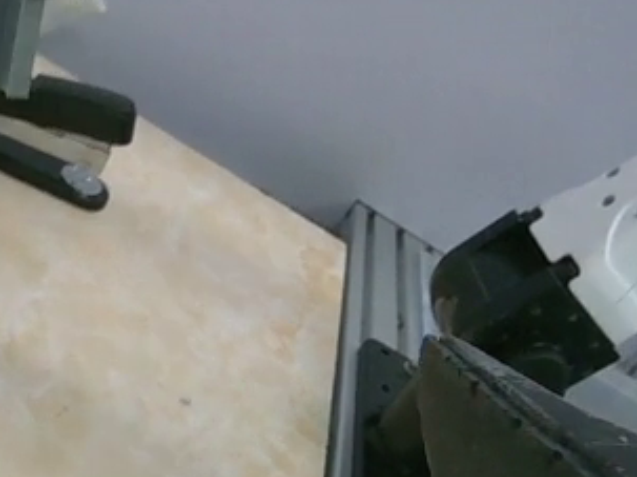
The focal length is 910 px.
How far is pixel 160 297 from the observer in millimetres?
531

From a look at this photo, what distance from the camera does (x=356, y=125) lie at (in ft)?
2.584

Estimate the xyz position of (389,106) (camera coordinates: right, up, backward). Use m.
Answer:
(0.055, 0.110, -0.779)

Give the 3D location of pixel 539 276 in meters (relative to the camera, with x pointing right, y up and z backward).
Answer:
(0.100, -0.018, -0.452)

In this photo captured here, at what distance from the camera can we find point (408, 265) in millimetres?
771

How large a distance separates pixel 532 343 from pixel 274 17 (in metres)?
0.397

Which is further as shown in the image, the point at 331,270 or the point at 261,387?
the point at 331,270

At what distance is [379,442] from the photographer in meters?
0.521

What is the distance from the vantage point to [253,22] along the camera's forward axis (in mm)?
750

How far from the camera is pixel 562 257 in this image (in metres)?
0.453

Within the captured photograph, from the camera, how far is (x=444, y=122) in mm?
784

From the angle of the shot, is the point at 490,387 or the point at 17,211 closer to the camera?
the point at 490,387

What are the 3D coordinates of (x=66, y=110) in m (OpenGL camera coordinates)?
(-0.151, 0.077, -0.526)

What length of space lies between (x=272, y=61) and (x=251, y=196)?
0.416 feet

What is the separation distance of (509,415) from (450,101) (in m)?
0.677

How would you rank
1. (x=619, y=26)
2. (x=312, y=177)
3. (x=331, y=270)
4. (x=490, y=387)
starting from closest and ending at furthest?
(x=490, y=387) → (x=331, y=270) → (x=619, y=26) → (x=312, y=177)

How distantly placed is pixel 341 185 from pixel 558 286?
38.4 cm

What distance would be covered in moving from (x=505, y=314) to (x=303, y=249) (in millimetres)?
265

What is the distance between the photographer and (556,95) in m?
0.769

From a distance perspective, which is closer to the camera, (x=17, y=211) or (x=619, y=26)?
(x=17, y=211)

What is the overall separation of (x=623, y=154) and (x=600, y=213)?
1.169 feet

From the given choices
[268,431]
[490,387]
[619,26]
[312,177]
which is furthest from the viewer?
[312,177]

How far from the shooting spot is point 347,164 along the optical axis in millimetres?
803
